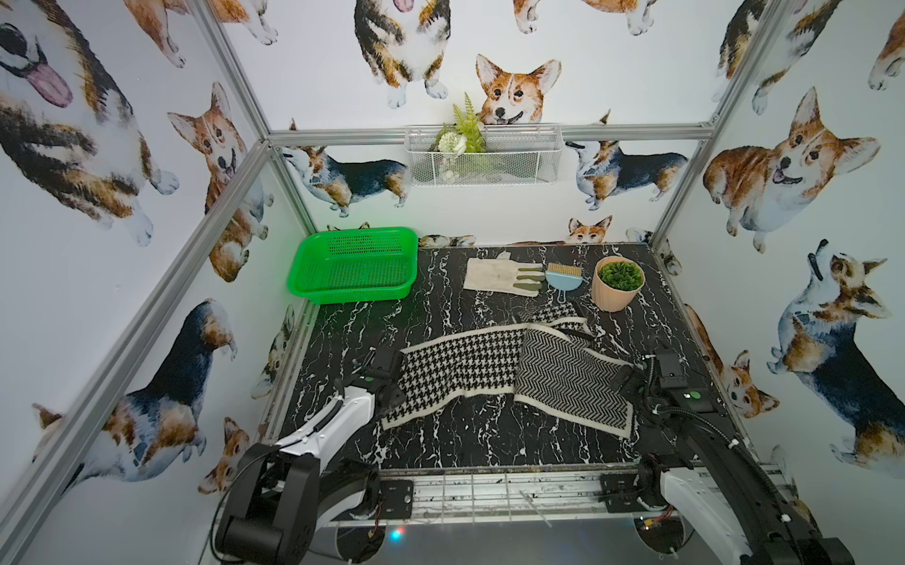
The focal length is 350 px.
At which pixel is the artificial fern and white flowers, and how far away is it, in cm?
(463, 138), 83.2 cm
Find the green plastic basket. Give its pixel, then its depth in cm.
(327, 266), 118.5 cm
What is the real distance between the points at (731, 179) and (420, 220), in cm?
91.0
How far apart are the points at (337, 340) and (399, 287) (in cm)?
23.2
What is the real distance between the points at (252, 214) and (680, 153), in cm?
118.8
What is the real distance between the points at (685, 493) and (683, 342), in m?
0.505
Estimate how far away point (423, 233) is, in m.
1.239
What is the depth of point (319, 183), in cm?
107.1
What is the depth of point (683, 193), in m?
1.088
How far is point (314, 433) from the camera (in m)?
0.485
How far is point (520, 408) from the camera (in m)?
0.886
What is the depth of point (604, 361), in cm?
95.7
